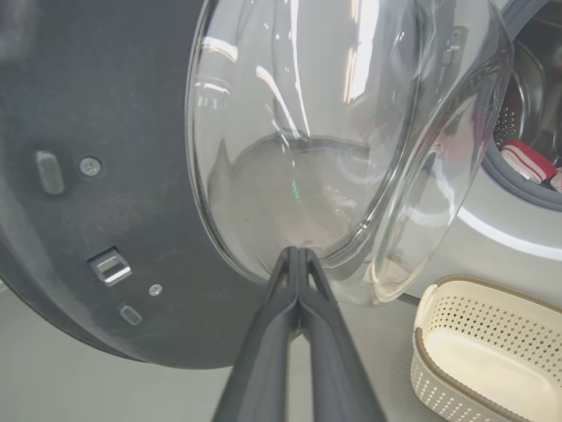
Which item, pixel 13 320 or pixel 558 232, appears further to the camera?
pixel 13 320

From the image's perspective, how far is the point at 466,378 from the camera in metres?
0.484

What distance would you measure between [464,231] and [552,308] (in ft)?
0.638

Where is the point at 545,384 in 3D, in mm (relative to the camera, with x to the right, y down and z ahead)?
(483, 315, 461)

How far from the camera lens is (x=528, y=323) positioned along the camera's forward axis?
47.0 cm

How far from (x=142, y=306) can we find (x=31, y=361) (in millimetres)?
680

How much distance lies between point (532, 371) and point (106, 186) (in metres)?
0.723

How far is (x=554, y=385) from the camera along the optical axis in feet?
1.486

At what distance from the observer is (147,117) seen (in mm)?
119

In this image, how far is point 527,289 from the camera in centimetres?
46.4

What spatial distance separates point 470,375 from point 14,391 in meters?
0.871

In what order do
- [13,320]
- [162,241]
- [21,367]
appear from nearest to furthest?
1. [162,241]
2. [21,367]
3. [13,320]

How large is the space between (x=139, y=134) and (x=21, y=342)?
78.9cm

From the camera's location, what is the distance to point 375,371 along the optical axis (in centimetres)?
52.3

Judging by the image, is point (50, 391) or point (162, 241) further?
point (50, 391)

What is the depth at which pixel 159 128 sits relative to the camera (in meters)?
0.124

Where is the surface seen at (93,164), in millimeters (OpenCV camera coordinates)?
(-70, -17, 111)

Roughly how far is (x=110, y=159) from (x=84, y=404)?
0.615 m

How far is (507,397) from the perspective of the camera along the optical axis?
1.483ft

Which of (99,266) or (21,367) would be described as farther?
(21,367)

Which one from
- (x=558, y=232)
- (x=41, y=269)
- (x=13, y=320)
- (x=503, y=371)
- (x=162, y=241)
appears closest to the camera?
(x=41, y=269)

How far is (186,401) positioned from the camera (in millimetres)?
503

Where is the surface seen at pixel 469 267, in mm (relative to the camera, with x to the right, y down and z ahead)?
(350, 105, 504)
